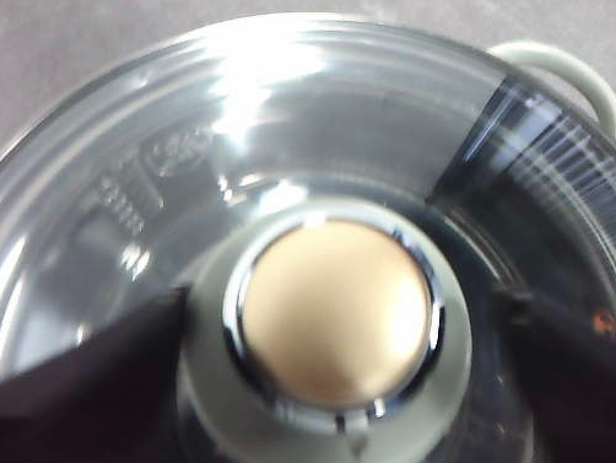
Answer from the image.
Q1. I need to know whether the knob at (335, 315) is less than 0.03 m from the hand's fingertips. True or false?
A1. True

